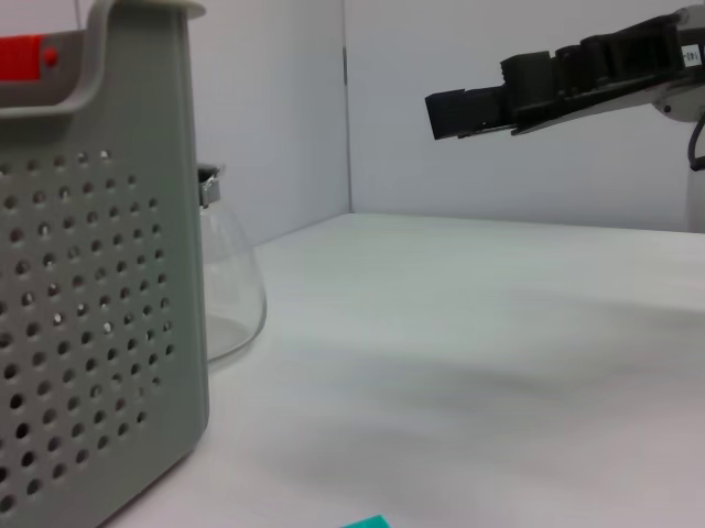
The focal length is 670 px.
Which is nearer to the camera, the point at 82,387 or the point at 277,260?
the point at 82,387

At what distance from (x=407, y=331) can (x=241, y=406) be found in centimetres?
13.9

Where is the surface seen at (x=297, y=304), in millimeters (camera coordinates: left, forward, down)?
(37, 521, 28)

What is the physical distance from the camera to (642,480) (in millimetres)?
280

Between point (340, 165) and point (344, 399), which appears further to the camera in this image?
point (340, 165)

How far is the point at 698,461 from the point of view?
29.0cm

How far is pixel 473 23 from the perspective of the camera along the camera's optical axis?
2.468 ft

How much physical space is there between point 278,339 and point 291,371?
56 mm

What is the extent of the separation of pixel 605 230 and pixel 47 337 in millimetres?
619

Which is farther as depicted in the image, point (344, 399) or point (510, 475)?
point (344, 399)

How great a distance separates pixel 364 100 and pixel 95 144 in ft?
2.092

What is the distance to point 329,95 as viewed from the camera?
0.813 m

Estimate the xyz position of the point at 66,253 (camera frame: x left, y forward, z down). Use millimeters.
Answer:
(93, 227, -5)

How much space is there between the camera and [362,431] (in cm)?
32.8

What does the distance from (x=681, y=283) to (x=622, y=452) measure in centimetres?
27.4

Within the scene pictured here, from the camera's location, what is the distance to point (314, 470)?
11.71 inches

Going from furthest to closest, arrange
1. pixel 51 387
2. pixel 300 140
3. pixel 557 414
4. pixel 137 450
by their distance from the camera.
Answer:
1. pixel 300 140
2. pixel 557 414
3. pixel 137 450
4. pixel 51 387

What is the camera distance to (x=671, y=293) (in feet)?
1.651

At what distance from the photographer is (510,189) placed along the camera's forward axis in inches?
30.60

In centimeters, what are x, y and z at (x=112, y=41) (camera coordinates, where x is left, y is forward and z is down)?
(7.8, 22.9, -7.7)

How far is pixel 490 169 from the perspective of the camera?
78.2cm

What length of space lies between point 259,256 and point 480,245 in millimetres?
223

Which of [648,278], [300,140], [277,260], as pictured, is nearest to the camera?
[648,278]
